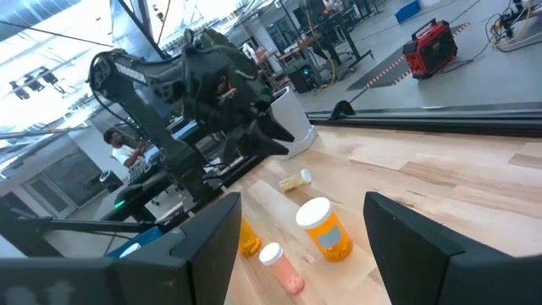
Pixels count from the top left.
My camera shows the narrow bottle seen at (273,258); should I move up or down in this frame to point straight at it? Answer: down
In gripper terms, how much left/right and up/down until the tool tip points at the white cap seen at (313,214), in centimeters? Digits only. Count right and down as positive. Answer: (3.4, 12.0)
Tell me the along-axis distance from the gripper's tips to the white cap seen at (313,214). Measure in centimeters. Digits only. Answer: 17.1
What's the sideways correction so the jaws line up with the narrow bottle seen at (273,258), in centimeters? Digits only. Positive means right. Answer: -1.1
Give the along-axis distance from the fingertip plane to the narrow bottle seen at (273,258). Measure in centimeters. Digits only. Answer: 14.2
